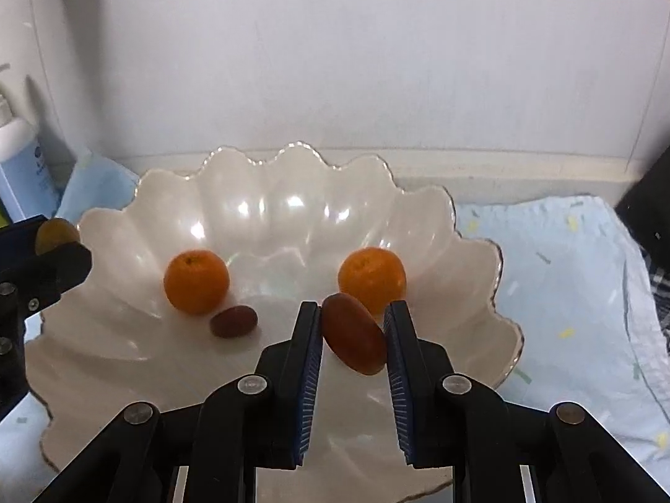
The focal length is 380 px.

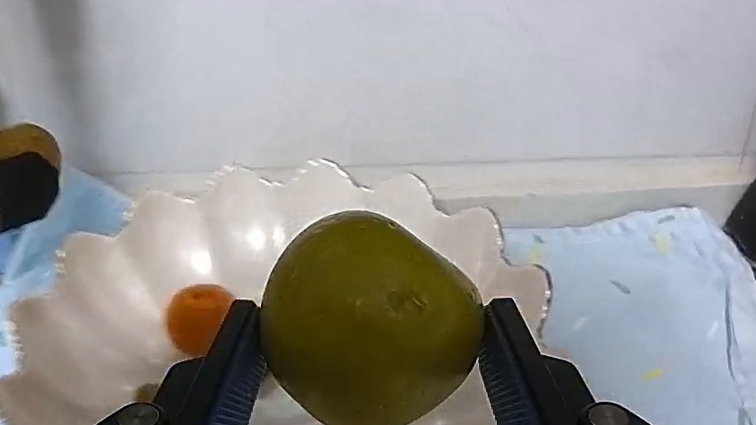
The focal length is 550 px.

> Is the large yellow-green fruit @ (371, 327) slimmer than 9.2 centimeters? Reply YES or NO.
YES
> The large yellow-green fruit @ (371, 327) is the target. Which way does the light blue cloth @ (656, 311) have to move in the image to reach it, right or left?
left
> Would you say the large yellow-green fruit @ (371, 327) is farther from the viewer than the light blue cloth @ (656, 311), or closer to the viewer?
closer
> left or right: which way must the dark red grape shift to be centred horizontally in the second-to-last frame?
right
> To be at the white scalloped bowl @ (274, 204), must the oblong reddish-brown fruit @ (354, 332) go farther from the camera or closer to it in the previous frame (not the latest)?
farther
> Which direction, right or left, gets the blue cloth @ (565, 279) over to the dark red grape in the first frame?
left
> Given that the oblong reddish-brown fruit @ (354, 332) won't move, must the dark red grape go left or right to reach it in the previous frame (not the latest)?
right
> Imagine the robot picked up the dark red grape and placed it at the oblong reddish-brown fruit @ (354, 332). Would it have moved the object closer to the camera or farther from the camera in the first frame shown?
closer
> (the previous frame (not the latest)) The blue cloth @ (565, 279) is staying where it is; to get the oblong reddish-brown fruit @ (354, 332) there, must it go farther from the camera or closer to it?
farther
